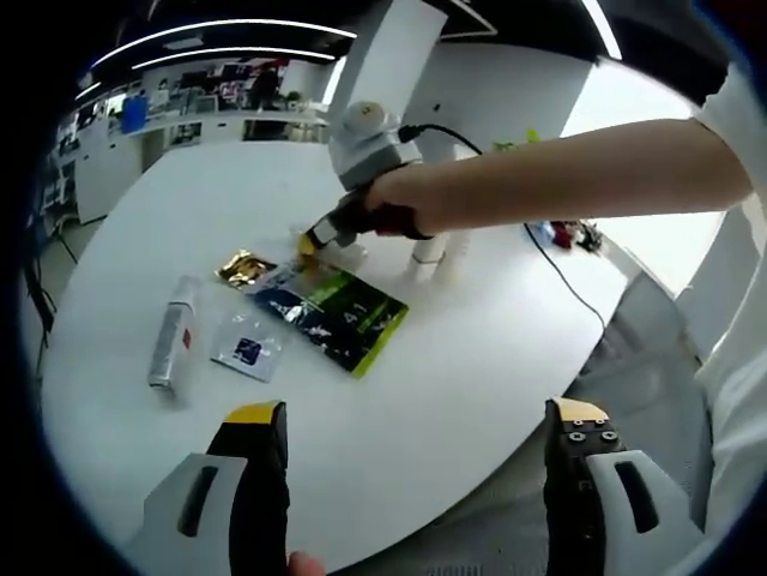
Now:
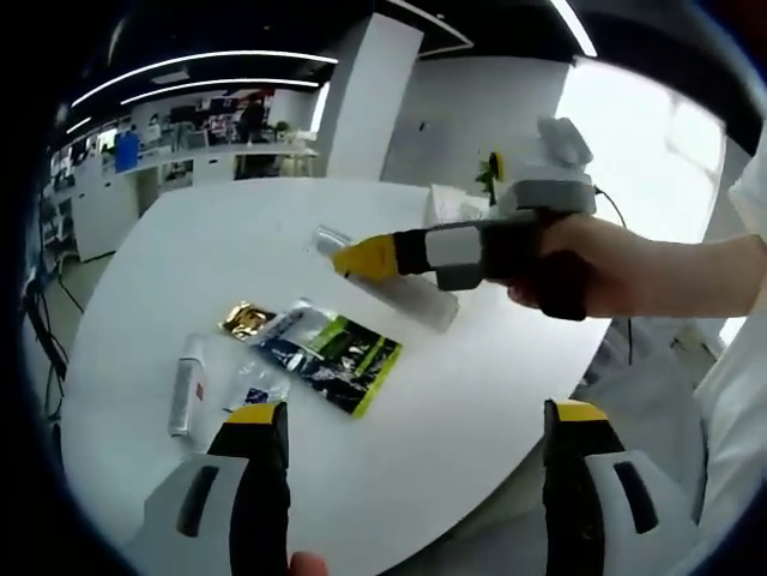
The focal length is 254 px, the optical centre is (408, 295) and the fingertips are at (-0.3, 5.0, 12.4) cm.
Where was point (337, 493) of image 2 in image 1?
[332, 461]
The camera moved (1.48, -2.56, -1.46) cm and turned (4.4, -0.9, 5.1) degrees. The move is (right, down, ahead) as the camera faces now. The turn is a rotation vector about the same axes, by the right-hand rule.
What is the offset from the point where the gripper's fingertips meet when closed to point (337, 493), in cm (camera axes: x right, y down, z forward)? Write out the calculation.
Same point in image 1: (332, 461)
Lens distortion: too large to triangulate
Depth: about 15.3 cm
Right of the camera: about -5.8 cm
Down from the camera: about 16.0 cm
From the fingertips = (right, down, depth) - fingertips = (-5.8, 16.0, 15.3) - (-0.3, 5.0, 12.4) = (-5.5, 11.0, 2.9) cm
Is that point where the fingertips would close? no
